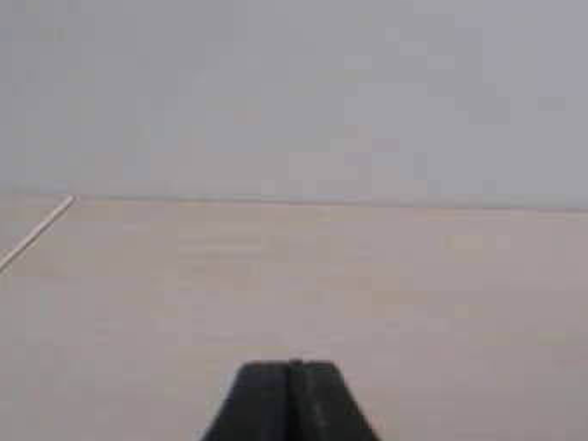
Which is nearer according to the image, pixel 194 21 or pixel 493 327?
pixel 493 327

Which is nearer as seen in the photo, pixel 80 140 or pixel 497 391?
pixel 497 391

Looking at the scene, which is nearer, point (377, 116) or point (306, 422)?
point (306, 422)

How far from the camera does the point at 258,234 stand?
674 millimetres

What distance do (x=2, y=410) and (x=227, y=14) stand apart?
32.9 cm

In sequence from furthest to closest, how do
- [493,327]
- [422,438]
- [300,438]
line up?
1. [493,327]
2. [422,438]
3. [300,438]

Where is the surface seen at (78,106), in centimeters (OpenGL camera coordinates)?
(-17.9, 9.5, -70.4)

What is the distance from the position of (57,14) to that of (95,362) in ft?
0.96

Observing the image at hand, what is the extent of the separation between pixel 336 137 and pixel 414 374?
9.72 inches

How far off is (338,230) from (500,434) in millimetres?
259

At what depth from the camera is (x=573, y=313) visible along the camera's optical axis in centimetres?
54.8

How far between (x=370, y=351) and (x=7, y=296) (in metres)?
0.26

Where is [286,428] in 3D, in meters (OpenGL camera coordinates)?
(-0.001, -0.023, -0.097)

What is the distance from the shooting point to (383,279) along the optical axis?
598mm

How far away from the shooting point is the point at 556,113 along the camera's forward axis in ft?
2.13

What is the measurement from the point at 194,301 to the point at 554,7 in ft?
1.08

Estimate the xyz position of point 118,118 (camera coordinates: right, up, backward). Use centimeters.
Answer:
(-14.6, 8.5, -70.5)

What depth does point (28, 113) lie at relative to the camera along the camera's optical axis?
713mm

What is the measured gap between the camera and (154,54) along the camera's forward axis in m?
0.67

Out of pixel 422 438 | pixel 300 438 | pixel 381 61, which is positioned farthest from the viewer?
pixel 381 61

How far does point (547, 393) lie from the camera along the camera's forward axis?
47.6 centimetres

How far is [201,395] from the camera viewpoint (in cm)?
48.7

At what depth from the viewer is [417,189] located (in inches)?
27.50
